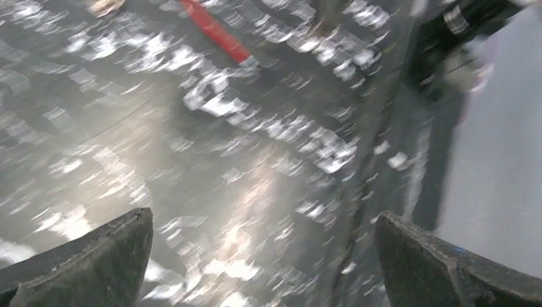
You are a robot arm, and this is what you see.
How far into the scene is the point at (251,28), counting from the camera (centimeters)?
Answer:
49.9
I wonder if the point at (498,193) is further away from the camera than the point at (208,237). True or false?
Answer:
true
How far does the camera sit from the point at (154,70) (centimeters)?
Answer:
43.1
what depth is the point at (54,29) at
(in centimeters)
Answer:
40.2
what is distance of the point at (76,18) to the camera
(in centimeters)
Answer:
41.4
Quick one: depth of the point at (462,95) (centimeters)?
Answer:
62.0
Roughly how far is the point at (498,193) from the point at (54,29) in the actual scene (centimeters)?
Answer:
63.6
